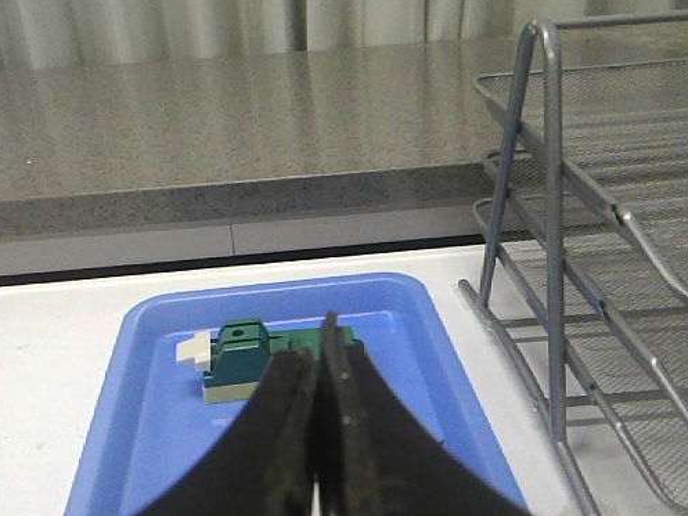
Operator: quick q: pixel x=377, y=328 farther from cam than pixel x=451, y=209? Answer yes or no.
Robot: No.
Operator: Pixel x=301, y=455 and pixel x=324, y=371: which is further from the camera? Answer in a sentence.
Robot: Comparing pixel x=324, y=371 and pixel x=301, y=455, the more distant object is pixel x=324, y=371.
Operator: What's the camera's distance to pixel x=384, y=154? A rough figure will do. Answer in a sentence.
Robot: From where the picture was taken, pixel x=384, y=154 is about 714 mm away.
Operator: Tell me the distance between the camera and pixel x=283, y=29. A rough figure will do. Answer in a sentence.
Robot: In camera coordinates, pixel x=283, y=29 has a depth of 1122 mm.
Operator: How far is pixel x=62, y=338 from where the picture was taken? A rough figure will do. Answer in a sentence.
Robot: The camera's distance to pixel x=62, y=338 comes out to 608 mm.
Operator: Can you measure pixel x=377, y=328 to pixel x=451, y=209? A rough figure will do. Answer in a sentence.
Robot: The vector from pixel x=377, y=328 to pixel x=451, y=209 has a length of 179 mm.
